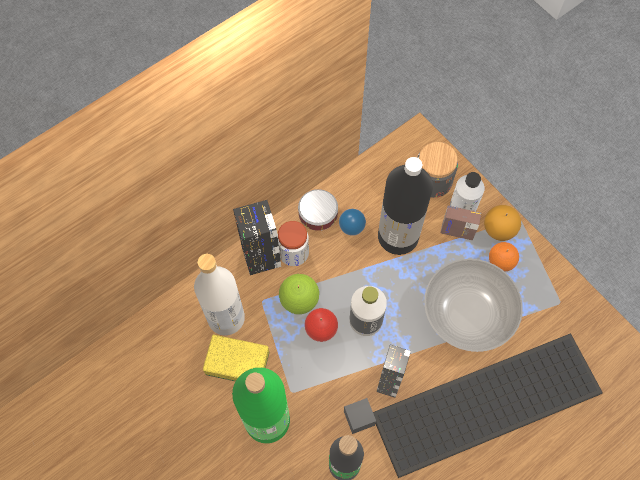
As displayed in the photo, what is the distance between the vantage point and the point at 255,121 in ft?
5.860

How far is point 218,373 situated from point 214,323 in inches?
3.81

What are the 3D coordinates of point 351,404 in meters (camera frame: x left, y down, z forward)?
(-0.060, 0.311, 1.504)

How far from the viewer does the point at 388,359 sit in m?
1.396

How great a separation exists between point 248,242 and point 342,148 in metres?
0.782

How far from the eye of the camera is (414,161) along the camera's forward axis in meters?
1.413

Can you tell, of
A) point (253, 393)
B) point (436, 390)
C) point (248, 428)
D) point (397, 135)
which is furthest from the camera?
point (397, 135)

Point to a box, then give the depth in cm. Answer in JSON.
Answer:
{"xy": [258, 237], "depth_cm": 150.2}

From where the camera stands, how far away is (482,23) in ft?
9.128

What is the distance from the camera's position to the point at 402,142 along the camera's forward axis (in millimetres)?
1787

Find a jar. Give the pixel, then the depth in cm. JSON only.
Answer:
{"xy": [439, 166], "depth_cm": 164.5}

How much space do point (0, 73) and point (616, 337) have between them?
2150mm

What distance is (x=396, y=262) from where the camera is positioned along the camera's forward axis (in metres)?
1.670

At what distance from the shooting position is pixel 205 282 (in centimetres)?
140.1

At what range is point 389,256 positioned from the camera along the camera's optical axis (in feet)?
5.498

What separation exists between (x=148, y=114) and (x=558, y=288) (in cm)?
89.6

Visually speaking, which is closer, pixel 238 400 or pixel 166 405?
pixel 238 400

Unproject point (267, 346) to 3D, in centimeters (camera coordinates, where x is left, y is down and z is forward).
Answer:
(10.3, 20.9, 155.9)
